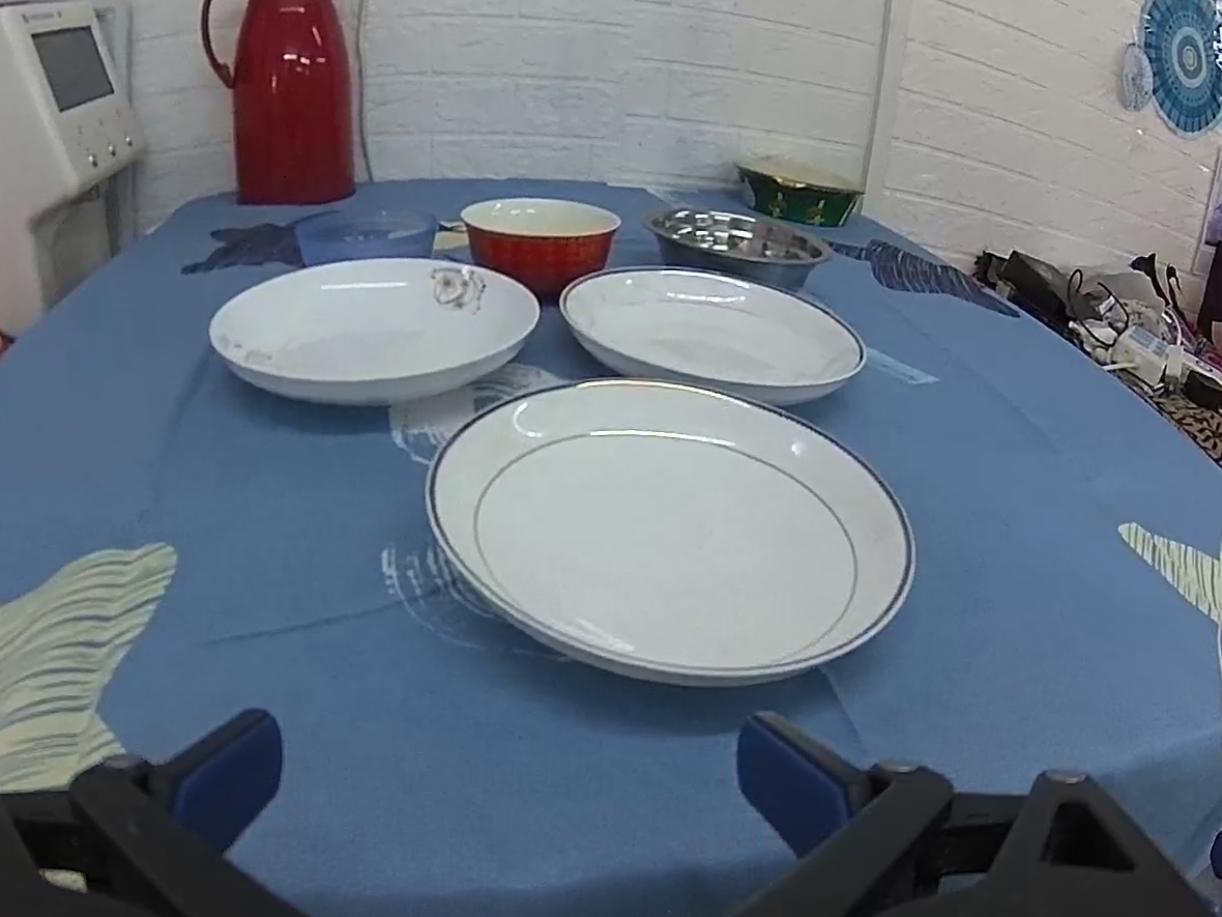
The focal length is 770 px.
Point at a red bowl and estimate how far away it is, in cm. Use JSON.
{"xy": [543, 241], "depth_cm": 46.0}
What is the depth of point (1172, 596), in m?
0.283
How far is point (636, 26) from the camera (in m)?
0.787
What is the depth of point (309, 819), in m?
0.193
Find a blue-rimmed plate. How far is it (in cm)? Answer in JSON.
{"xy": [670, 532], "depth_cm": 29.3}
